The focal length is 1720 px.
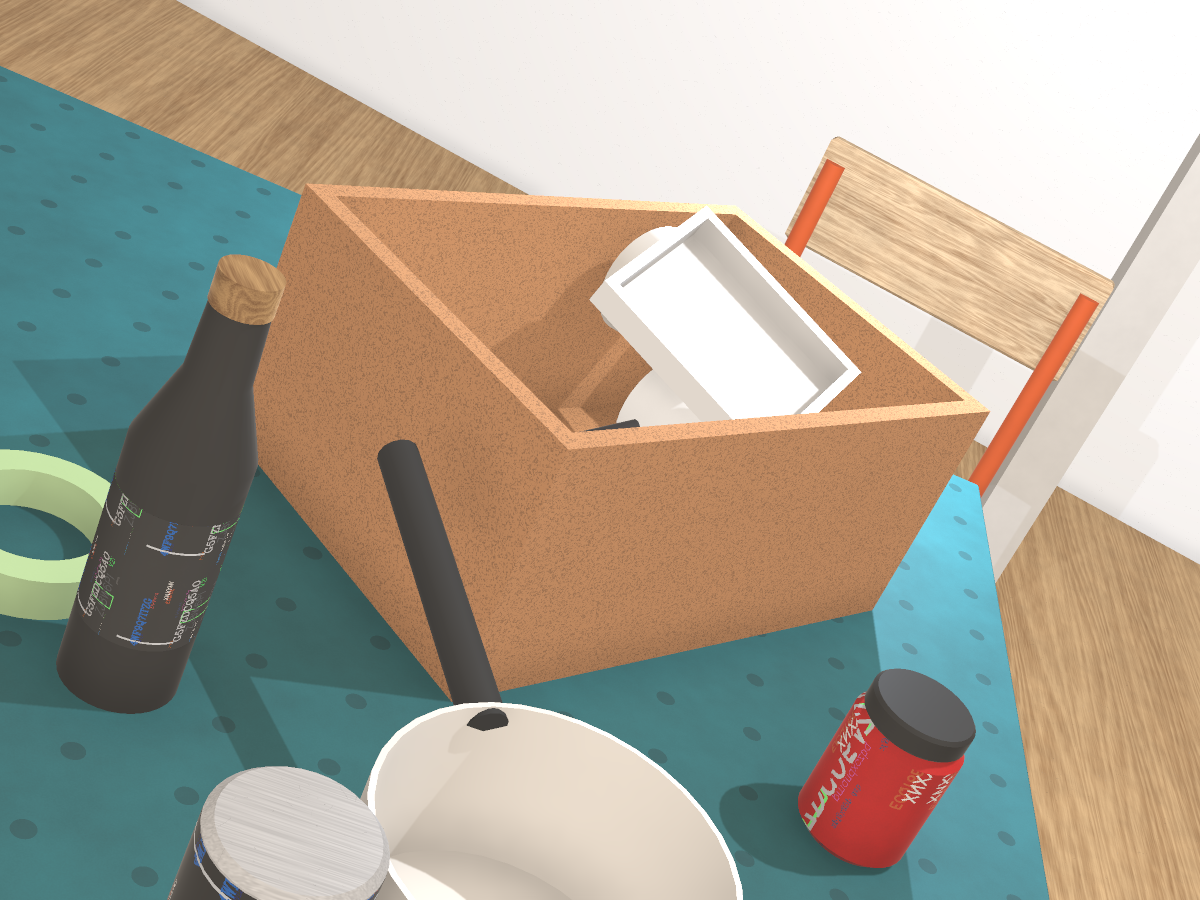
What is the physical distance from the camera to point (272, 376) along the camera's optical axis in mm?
1031

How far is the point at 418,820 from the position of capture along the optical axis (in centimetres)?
80.7

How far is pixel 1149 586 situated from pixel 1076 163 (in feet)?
2.964

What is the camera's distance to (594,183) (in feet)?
13.202

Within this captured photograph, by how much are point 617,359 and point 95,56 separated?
9.348 ft

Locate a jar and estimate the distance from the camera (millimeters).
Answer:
[886,768], 914 millimeters

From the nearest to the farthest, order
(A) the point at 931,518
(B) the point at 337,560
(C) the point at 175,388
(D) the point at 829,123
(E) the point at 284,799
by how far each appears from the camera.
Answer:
(E) the point at 284,799 → (C) the point at 175,388 → (B) the point at 337,560 → (A) the point at 931,518 → (D) the point at 829,123

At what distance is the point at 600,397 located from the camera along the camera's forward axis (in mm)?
1281

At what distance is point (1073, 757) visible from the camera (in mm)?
2919

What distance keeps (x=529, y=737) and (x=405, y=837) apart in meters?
0.076

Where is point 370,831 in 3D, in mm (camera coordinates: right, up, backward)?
(-89, -147, -665)

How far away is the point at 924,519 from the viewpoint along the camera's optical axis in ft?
3.802

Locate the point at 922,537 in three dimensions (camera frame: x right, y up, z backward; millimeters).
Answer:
(248, -67, -1323)

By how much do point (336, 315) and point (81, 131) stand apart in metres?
0.467

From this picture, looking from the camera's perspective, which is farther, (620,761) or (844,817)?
(844,817)

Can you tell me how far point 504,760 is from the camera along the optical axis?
80.6 cm

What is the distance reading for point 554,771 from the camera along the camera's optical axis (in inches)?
31.93

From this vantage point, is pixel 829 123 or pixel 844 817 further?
pixel 829 123
